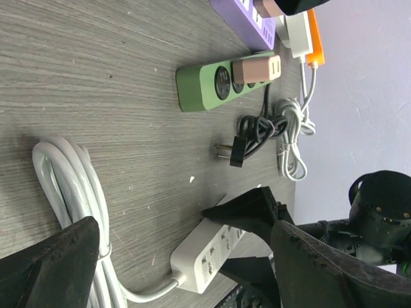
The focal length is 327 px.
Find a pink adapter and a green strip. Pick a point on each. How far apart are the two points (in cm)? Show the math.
Pink adapter: pixel (254, 69), depth ~ 36.3 cm
Green strip: pixel (202, 82), depth ~ 32.6 cm
Offset in the image plane ~ 6.5 cm
Depth offset = 36.3 - 32.6 = 3.7 cm
Distance = sqrt(offset in the image plane**2 + depth offset**2) = sqrt(6.5**2 + 3.7**2) = 7.5 cm
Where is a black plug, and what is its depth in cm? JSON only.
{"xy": [237, 148], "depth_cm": 40.7}
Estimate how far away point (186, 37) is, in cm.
34.5
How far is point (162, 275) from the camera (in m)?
0.35
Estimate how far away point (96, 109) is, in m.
0.25
